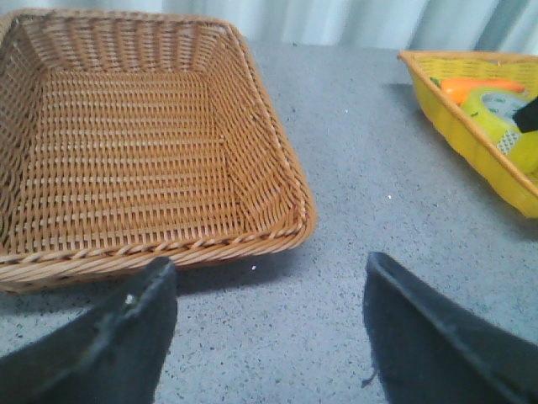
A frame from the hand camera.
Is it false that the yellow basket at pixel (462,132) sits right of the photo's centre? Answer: No
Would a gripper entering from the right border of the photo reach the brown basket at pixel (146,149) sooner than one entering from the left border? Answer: No
